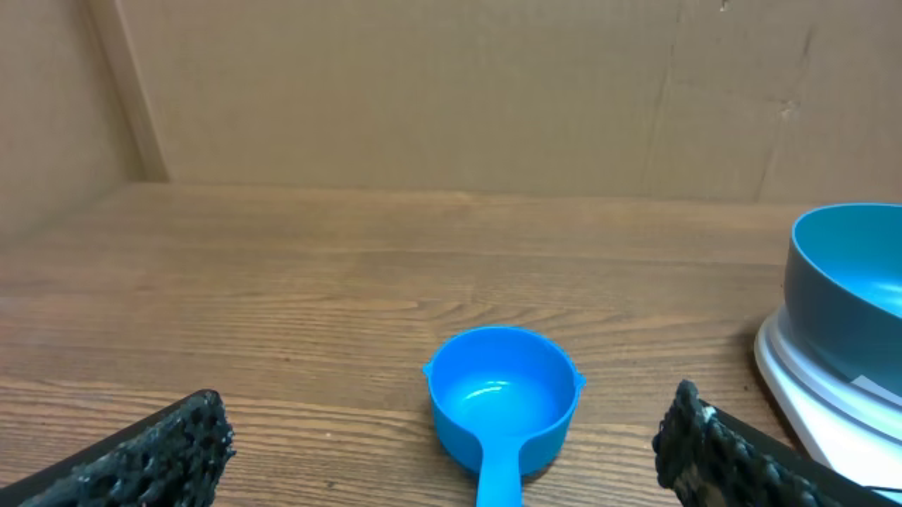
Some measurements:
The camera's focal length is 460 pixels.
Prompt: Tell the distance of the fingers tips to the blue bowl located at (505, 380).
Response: 8.7 inches

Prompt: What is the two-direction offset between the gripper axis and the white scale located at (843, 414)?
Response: 9.1 inches right, 5.1 inches down

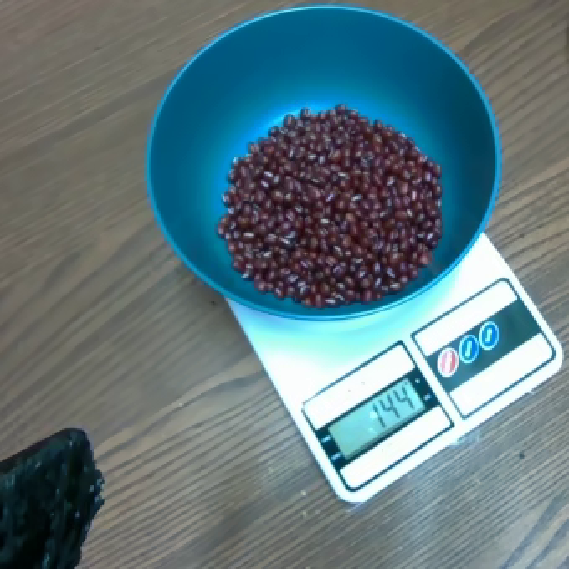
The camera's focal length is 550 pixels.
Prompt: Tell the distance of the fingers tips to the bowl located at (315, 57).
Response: 10.4 inches

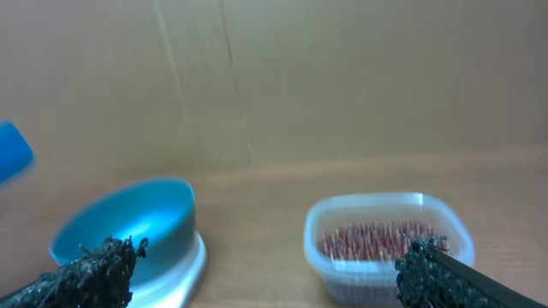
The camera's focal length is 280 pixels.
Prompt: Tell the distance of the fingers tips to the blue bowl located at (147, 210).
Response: 15.3 inches

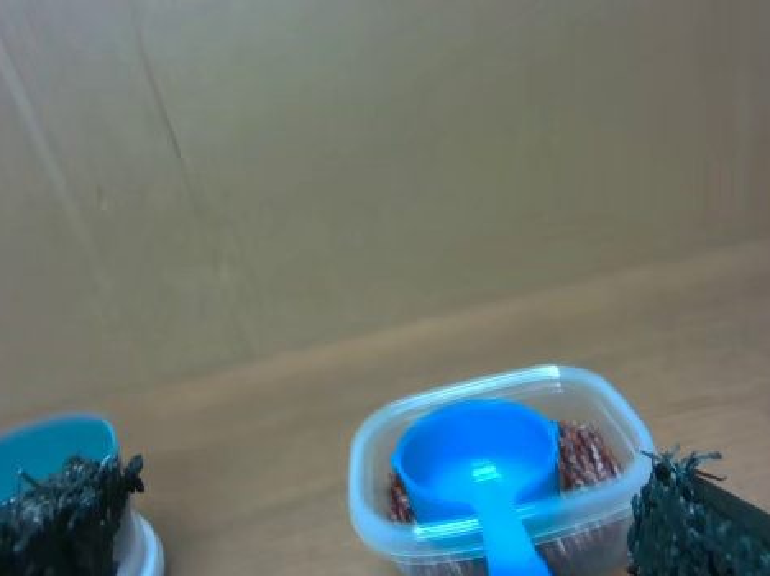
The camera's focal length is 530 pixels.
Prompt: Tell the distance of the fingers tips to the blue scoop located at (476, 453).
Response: 9.9 inches

